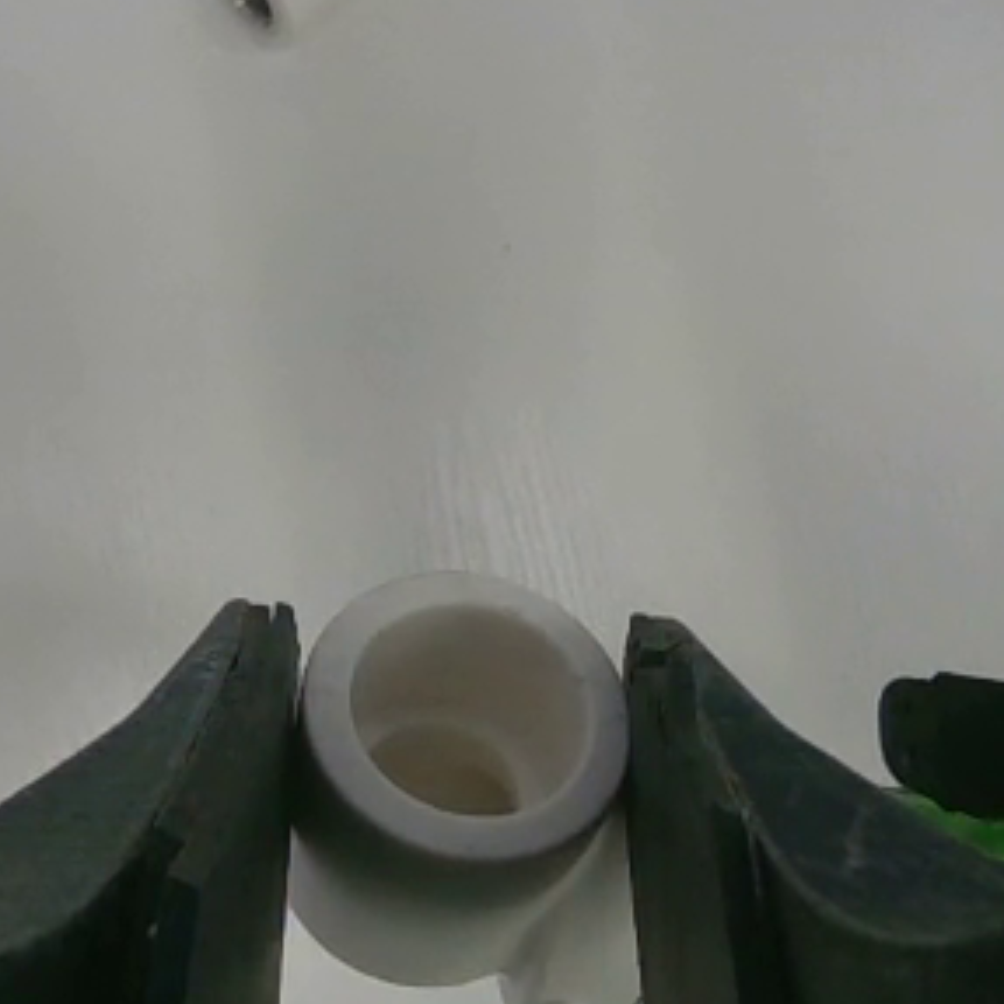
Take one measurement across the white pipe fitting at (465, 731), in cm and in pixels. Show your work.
True size ≈ 4.2 cm
Endpoints: (465, 575), (465, 981)
Size in pixels = 981 - 575 = 406 px
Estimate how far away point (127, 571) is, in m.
0.392
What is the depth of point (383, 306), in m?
0.426
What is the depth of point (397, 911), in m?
0.132
